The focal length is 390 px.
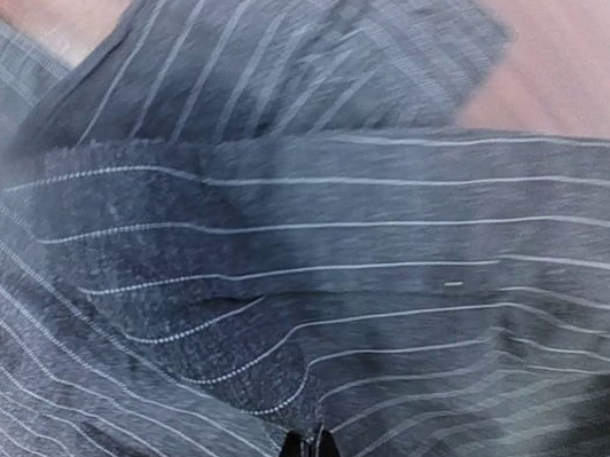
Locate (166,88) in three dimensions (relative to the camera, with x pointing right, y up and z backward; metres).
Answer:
(-0.041, 0.042, -0.106)

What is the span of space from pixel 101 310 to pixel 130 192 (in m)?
0.037

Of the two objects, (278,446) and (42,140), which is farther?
(278,446)

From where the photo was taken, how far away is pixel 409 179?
0.383 feet

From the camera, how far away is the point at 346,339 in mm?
122

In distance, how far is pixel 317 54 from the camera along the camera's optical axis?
113 mm

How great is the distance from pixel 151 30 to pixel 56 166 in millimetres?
51

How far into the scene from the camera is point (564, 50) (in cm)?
12.9

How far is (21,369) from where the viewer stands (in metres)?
0.102

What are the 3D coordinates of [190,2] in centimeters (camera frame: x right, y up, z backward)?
(-3.5, 7.1, -10.4)

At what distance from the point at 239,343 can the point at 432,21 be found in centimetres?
12.6

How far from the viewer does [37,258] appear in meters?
0.102

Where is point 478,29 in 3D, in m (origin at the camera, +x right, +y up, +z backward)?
(0.064, 0.074, -0.121)

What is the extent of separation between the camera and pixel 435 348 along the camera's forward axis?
4.85 inches

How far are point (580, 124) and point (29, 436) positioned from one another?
25.3 cm

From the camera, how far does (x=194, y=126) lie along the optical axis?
0.358ft

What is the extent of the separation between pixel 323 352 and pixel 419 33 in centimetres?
11.2

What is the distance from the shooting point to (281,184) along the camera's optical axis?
11.4 cm

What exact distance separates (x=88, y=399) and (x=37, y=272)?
0.149 ft

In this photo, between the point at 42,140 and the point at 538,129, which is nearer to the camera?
the point at 42,140
